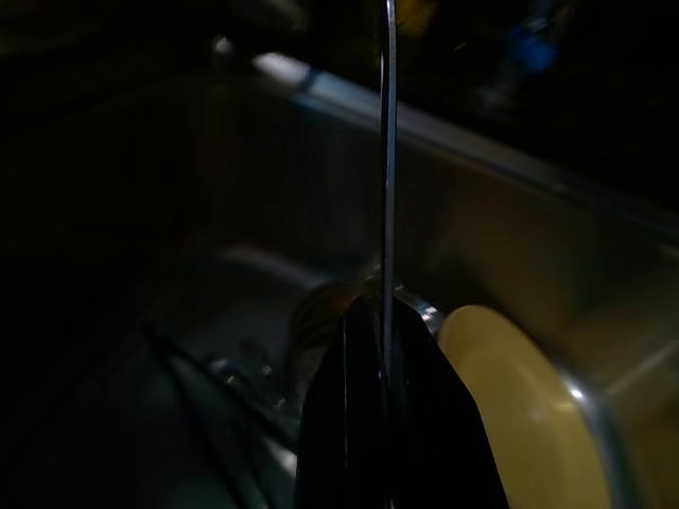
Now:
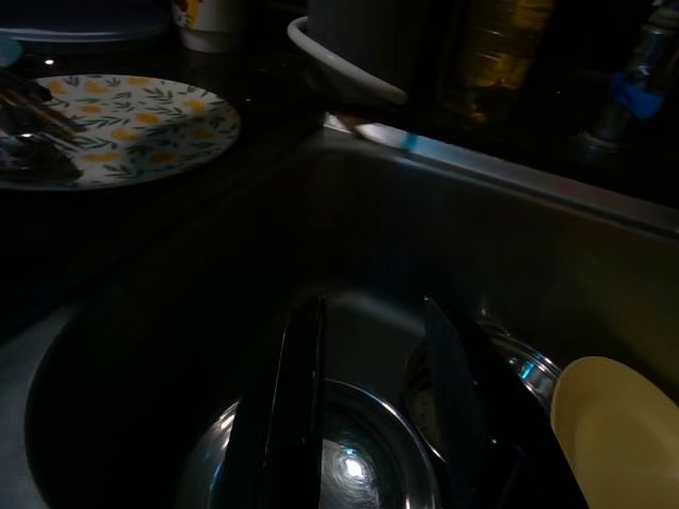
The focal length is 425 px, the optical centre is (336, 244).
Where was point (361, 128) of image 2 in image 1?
[258, 58]
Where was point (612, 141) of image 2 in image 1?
[506, 97]
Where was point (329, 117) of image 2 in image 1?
[221, 40]
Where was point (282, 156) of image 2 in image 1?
[161, 74]
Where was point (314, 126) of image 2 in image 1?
[203, 51]
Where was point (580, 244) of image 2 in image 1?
[472, 196]
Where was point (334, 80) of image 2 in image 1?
out of view
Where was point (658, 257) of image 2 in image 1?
[538, 211]
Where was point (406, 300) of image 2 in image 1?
[302, 252]
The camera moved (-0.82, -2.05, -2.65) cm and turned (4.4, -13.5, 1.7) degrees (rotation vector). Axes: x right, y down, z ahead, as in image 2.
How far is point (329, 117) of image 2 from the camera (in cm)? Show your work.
Same point in image 1: (221, 40)
Lens distortion: small
Corrected for the turn = (221, 40) rotated by (-4.4, 13.5, -1.7) degrees = (321, 87)
Disparity in y = 87 - 117 = -30 px
Pixels from centre = 87 - 244 = -157 px
Depth = (focal length * move down - pixels from centre * move ahead) / disparity = (425 * (-2.05) - (-157) * (-2.65)) / (-30) = (-871.25 - 416.05) / (-30) = -1287.3 / (-30) = 42.9 cm
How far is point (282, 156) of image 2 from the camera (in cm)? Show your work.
Same point in image 1: (161, 74)
Lens distortion: small
Corrected for the turn = (161, 74) rotated by (-4.4, 13.5, -1.7) degrees = (269, 124)
Disparity in y = 124 - 156 = -32 px
Pixels from centre = 124 - 244 = -120 px
Depth = (focal length * move down - pixels from centre * move ahead) / disparity = (425 * (-2.05) - (-120) * (-2.65)) / (-32) = (-871.25 - 318) / (-32) = -1189.25 / (-32) = 37.2 cm
